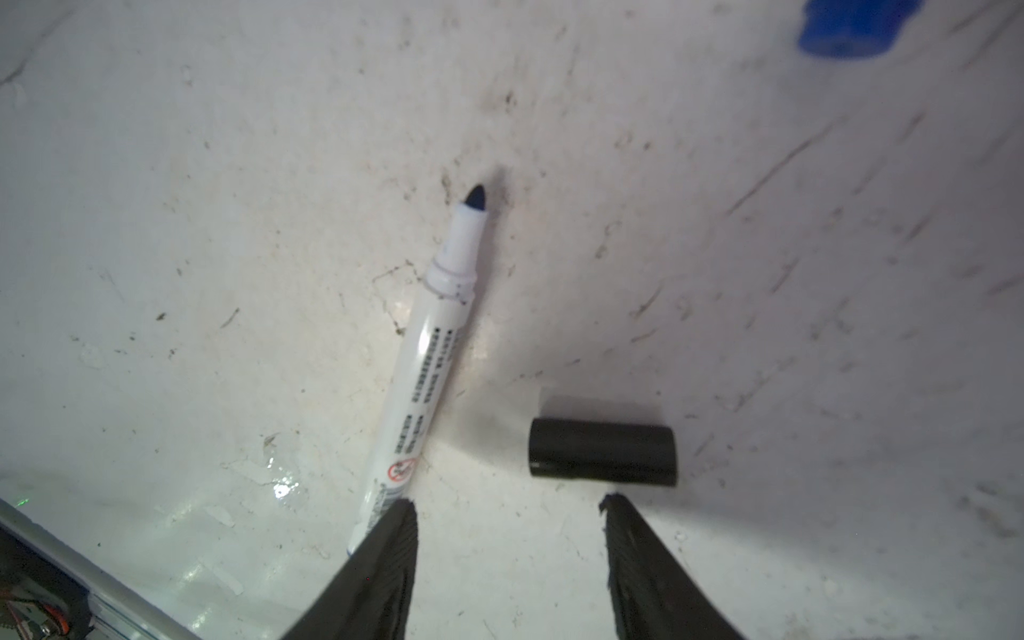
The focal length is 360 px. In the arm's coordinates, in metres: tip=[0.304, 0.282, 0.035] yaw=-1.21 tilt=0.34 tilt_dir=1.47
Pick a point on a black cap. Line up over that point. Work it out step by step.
Black cap: pixel (601, 451)
Going straight down, the gripper lands at: (517, 473)
Gap right in the image ≈ 0.023 m
Gap up in the image ≈ 0.019 m
Image right, in the arm's axes = (cos(yaw), sin(yaw)) = (cos(-1.21), sin(-1.21)) = (0.353, -0.936)
Image up, in the arm's axes = (-sin(yaw), cos(yaw)) = (0.936, 0.353)
Move = gap right · image right + gap up · image up = 0.023 · (0.353, -0.936) + 0.019 · (0.936, 0.353) = (0.026, -0.015) m
Goal = tip + move = (0.304, 0.282) + (0.026, -0.015) = (0.330, 0.267) m
Distance to move = √(0.026² + (-0.015)²) = 0.030 m
Lined up already (within 0.02 m)? 0.030 ≥ 0.02, so no
